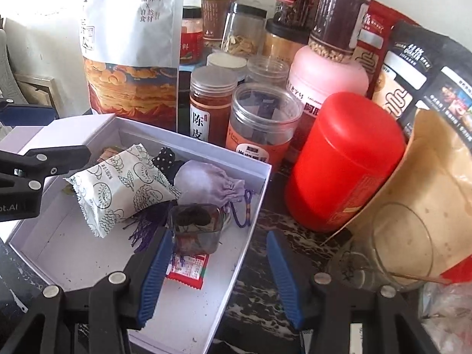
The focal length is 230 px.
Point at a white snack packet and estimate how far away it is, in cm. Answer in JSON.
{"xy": [121, 189], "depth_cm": 20.7}
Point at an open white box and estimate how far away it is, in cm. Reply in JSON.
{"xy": [48, 250], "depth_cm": 21.9}
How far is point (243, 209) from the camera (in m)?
0.28
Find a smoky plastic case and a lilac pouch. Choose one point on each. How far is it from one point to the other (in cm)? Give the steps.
Smoky plastic case: pixel (195, 224), depth ≈ 20.2 cm
Lilac pouch: pixel (208, 182), depth ≈ 23.8 cm
Gap across the image ≈ 3.7 cm
Depth gap = 23.8 - 20.2 = 3.6 cm
Distance = √(gap across the image² + depth gap²) = √(3.7² + 3.6²) = 5.2 cm
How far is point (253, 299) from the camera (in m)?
0.22
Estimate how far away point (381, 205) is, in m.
0.18
